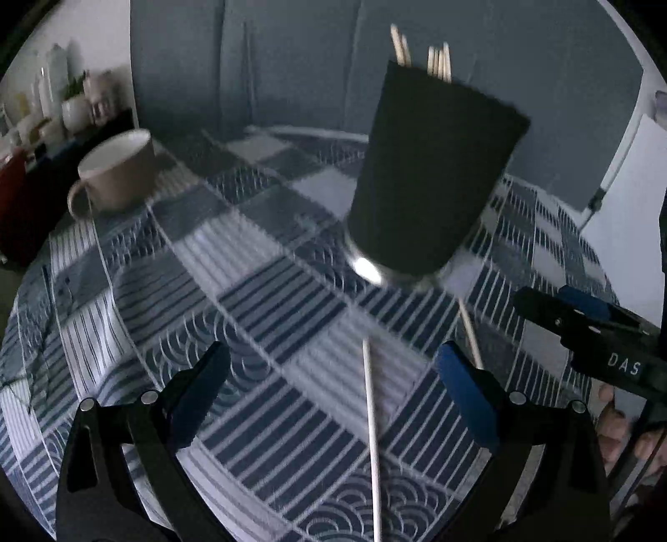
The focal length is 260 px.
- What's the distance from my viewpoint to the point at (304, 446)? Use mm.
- 127 millimetres
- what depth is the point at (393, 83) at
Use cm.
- 12.2 centimetres
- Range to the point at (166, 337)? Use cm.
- 15.2 centimetres
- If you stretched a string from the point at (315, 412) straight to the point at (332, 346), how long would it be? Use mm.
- 48 millimetres
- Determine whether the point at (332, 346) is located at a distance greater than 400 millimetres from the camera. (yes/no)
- no
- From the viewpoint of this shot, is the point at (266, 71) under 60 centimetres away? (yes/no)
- yes
